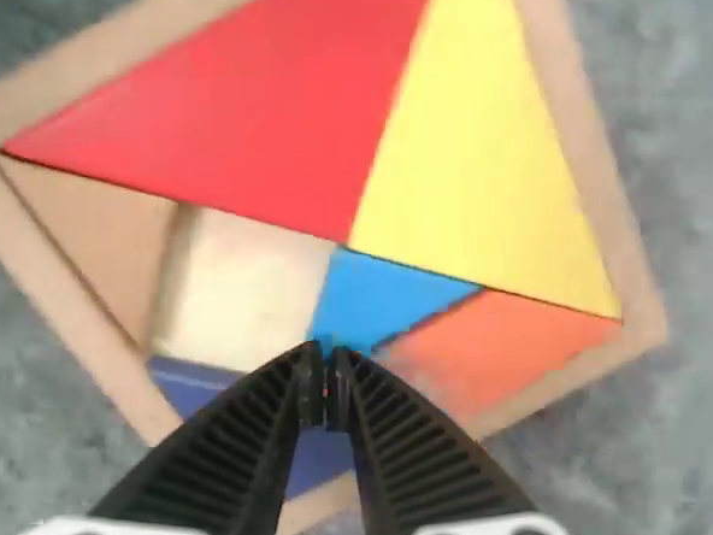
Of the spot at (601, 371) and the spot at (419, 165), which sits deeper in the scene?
spot at (601, 371)
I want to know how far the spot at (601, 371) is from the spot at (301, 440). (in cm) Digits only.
7.5
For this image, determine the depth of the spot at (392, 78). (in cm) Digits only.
10.6
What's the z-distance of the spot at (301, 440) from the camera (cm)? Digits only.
12.9
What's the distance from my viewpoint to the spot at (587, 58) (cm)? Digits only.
12.0
